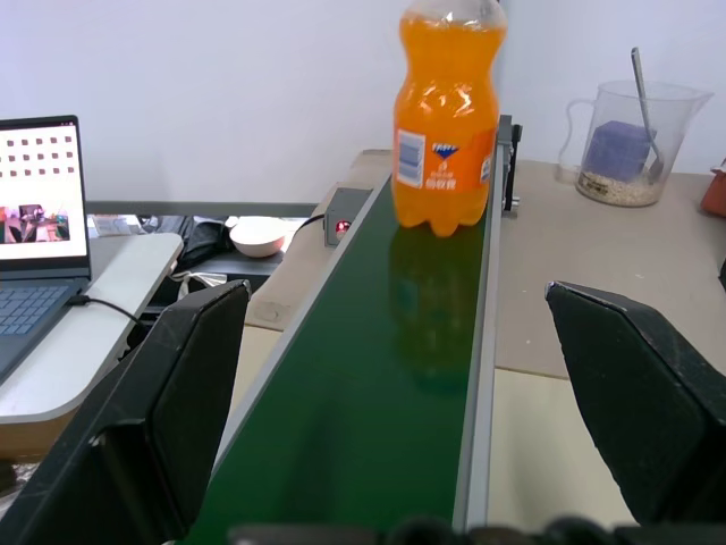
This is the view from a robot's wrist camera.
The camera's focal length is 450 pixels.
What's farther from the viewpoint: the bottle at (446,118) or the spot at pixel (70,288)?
spot at pixel (70,288)
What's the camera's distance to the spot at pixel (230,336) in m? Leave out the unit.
0.091
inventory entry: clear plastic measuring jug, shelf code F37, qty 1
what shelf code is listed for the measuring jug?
the measuring jug's shelf code is F37.
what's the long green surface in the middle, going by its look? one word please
conveyor
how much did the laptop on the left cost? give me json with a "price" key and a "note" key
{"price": null, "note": "can't tell the price from a photo"}
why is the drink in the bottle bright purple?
the drink in the bottle is actually orange, not purple.
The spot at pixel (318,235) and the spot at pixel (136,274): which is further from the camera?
spot at pixel (136,274)
